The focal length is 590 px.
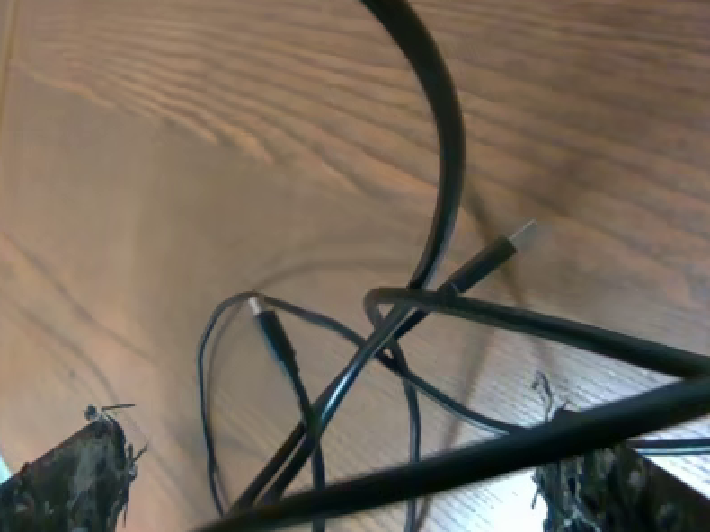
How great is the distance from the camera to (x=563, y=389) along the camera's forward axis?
25.6 cm

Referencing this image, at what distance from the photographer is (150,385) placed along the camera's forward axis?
0.465 metres

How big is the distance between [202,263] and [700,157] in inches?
12.29

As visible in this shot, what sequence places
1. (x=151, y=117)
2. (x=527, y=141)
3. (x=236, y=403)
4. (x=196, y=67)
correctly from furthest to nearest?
1. (x=151, y=117)
2. (x=196, y=67)
3. (x=236, y=403)
4. (x=527, y=141)

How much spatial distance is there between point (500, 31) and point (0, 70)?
2.157 feet

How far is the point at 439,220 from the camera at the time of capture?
287mm

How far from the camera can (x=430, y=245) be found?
0.961 feet

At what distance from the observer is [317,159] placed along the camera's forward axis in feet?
1.142

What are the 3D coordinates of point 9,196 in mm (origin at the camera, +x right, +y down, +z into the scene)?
(-413, -83, 668)

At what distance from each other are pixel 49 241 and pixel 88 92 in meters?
0.165

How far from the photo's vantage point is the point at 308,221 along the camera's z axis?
35.2 cm

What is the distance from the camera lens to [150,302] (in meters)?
0.465

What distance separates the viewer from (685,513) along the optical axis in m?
0.065

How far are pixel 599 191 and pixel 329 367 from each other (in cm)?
17.4

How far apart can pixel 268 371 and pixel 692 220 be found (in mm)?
249

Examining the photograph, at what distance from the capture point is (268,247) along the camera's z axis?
375 millimetres

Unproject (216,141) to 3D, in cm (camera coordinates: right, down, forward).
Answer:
(-9.9, -8.9, 41.1)

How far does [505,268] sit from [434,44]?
11.7 cm

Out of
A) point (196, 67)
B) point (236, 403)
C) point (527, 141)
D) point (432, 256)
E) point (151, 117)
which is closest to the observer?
point (527, 141)

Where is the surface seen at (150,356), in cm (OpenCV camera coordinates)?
(-16.7, 7.4, 46.5)

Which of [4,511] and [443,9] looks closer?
[4,511]

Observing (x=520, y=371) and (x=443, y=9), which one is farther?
(x=443, y=9)
